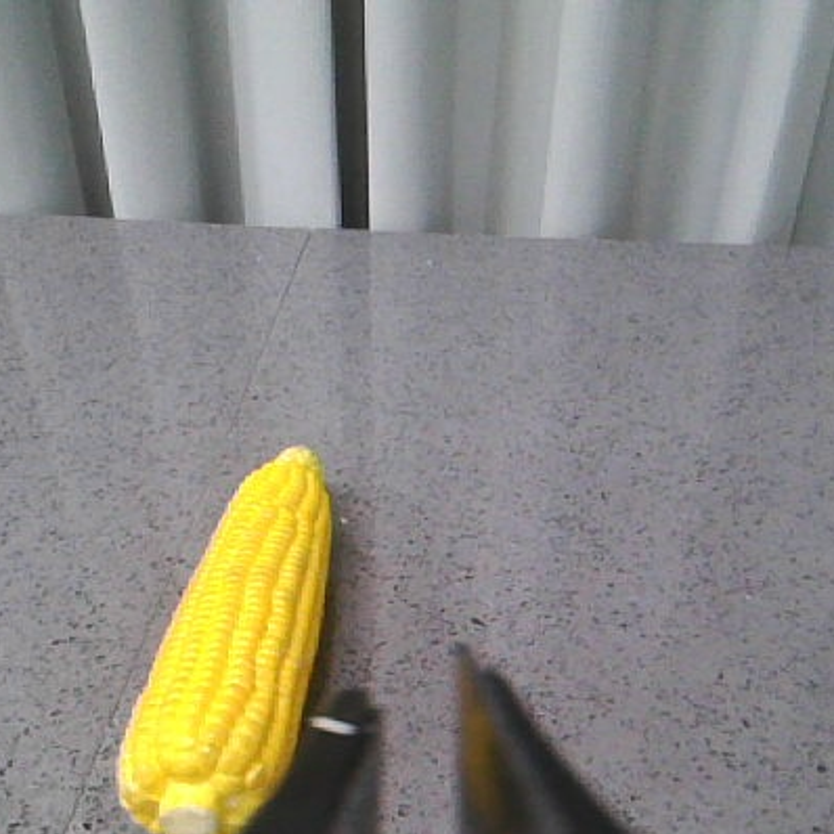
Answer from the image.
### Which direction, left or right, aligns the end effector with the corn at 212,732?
Confirmed: left.

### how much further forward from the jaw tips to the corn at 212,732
Approx. 14.8cm.

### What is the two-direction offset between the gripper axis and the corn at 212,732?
It's 5.8cm left and 9.7cm down in the gripper's frame.

